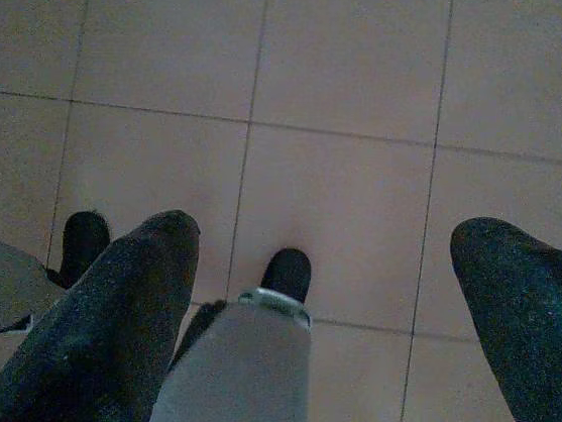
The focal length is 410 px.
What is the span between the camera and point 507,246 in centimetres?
8.1

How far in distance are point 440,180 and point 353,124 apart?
0.540 ft

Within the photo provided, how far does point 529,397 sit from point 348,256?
22.70 inches

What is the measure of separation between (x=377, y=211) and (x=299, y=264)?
0.151 meters

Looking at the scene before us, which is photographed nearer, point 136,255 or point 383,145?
point 136,255

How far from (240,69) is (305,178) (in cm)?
20.4

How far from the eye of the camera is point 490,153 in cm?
63.6

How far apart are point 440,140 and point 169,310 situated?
0.637 meters

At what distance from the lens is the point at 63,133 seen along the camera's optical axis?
2.141 feet

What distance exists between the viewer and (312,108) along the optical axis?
64.3 centimetres

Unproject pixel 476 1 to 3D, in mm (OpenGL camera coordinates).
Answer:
(316, 338, -637)

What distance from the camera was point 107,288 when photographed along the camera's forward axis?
2.56 inches

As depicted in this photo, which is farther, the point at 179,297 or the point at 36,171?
the point at 36,171

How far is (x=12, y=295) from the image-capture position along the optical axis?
0.371 m

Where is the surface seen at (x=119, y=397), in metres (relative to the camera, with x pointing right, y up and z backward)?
(-0.025, -0.029, -0.062)

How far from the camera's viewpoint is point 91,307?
2.45 inches

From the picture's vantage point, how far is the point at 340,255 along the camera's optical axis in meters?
0.642

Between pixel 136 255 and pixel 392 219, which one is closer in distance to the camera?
pixel 136 255

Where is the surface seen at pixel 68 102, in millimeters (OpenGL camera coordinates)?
(-346, 176, -652)

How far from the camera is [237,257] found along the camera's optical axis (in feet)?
2.120

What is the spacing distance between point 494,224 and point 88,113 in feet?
2.252
